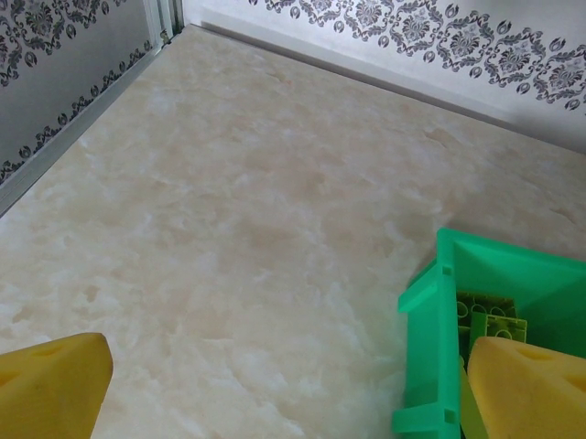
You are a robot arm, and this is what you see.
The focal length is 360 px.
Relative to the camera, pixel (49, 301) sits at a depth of 27.6 centimeters.
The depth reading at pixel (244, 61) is 46.4 centimeters.
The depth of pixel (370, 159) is 39.8 centimeters.
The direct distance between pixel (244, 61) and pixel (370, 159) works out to 21.2 centimeters.
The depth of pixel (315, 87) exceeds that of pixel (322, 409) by 19.5 centimeters.
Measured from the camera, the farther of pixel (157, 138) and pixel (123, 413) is pixel (157, 138).
